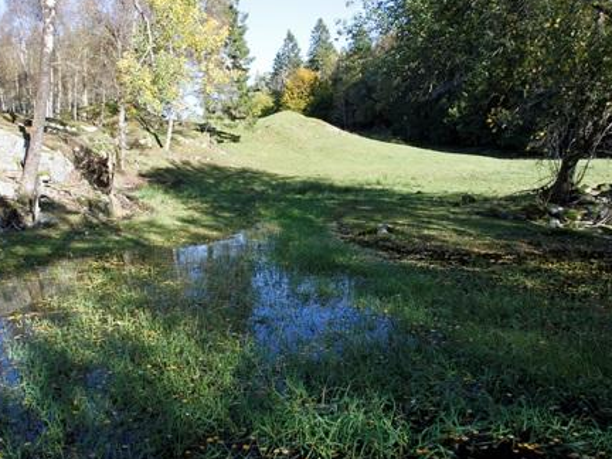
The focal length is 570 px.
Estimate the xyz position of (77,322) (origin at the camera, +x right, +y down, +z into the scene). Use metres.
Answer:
(-3.33, 1.35, 8.17)

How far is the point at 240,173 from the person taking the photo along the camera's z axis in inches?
1381

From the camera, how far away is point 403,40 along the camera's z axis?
1545cm

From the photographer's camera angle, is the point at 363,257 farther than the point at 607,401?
Yes

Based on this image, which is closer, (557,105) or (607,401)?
(607,401)

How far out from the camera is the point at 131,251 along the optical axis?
45.7 ft

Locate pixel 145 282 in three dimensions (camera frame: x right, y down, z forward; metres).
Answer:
(-3.07, 1.01, 10.75)

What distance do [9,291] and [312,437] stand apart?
747 cm

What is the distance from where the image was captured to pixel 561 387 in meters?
6.11

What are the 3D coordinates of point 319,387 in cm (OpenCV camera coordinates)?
(13, 164, 599)

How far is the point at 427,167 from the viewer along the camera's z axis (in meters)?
40.1

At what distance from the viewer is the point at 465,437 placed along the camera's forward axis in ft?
17.3

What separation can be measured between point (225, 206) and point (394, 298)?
13787 mm

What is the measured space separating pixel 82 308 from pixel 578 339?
23.2 feet

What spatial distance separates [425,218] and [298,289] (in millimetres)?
9830

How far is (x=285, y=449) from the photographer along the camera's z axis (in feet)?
16.3

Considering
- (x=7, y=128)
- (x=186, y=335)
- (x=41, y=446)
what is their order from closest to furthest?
(x=41, y=446), (x=186, y=335), (x=7, y=128)

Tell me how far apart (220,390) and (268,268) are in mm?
6121

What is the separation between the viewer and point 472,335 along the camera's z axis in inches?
298

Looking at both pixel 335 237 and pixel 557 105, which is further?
pixel 335 237

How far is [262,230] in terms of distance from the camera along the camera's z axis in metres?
17.3

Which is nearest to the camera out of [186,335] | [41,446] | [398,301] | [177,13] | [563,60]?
[41,446]

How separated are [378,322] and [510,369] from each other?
2184mm
